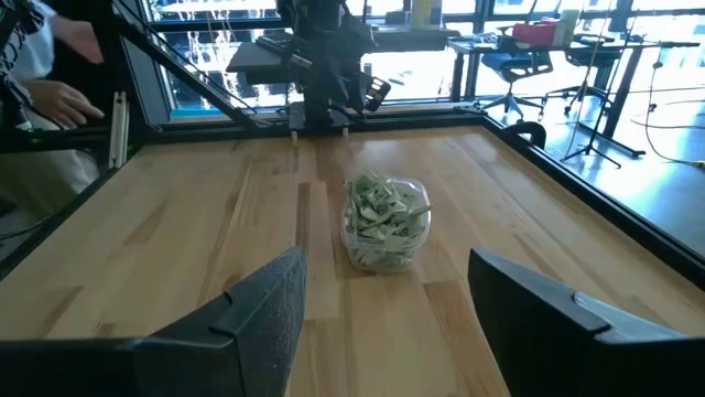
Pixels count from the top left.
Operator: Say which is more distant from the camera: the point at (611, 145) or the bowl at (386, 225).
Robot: The point at (611, 145).
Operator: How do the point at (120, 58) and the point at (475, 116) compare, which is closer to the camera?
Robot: The point at (120, 58).
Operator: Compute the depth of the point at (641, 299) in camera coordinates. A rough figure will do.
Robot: 35 cm.
